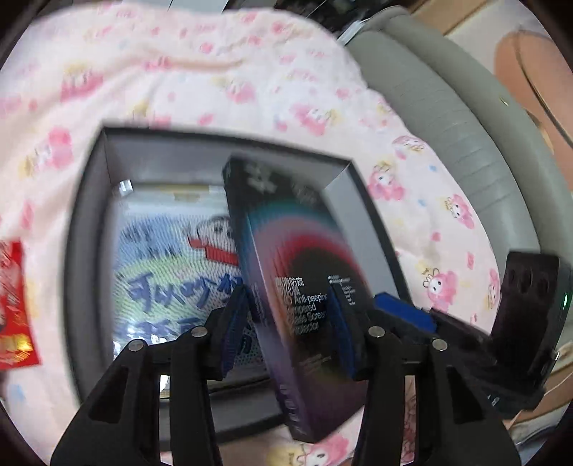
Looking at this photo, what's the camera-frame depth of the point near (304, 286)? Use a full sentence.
As far as I can tell, the point near (304, 286) is 12.3 cm from the camera.
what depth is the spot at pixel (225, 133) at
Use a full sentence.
Measured from the camera, the spot at pixel (225, 133) is 18.4 cm away.
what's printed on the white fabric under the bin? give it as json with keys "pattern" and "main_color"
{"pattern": "small cartoon animals", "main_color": "pink"}
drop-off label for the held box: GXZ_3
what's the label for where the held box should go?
GXZ_3
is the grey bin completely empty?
no, there are things in it
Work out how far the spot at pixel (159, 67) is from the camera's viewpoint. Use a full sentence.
The range from the camera to the spot at pixel (159, 67) is 28.1 cm.
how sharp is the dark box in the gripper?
it looks a bit blurry, as if it was moving.
